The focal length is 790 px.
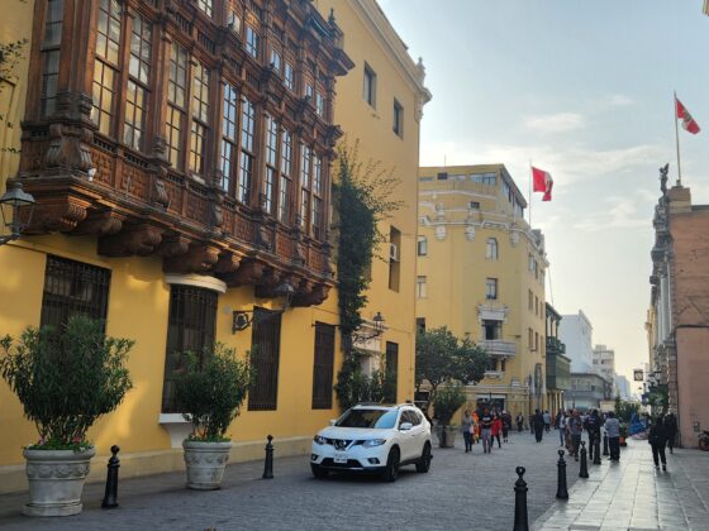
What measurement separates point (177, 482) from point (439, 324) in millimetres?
46747

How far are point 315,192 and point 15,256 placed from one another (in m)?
10.9

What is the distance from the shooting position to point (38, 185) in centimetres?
1239

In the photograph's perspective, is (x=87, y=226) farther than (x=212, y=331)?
No

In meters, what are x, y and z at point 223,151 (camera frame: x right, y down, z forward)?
(-2.86, -2.51, 17.61)

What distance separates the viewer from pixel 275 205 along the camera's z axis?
65.6 ft

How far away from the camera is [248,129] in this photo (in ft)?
62.2

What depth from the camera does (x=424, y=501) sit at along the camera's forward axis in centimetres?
1323

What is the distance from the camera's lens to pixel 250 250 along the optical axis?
58.1 feet

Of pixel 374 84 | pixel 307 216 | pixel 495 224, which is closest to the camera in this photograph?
pixel 307 216

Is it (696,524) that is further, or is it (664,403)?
(664,403)

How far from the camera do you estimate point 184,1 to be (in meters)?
15.8

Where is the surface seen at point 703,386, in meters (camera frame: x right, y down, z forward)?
(14.20, 4.92, 31.54)

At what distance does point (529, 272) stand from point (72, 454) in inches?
2361

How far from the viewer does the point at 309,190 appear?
2226 cm

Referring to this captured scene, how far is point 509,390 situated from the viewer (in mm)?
61190

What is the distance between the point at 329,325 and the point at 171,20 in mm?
11476

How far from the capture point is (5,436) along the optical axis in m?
12.5

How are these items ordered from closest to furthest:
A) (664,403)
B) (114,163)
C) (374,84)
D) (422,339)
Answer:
(114,163) < (374,84) < (664,403) < (422,339)

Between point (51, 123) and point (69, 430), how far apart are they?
16.0 feet

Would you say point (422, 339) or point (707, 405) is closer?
point (707, 405)

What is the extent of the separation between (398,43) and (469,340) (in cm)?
3004

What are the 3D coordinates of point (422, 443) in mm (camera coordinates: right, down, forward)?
(1555, 4066, 18095)
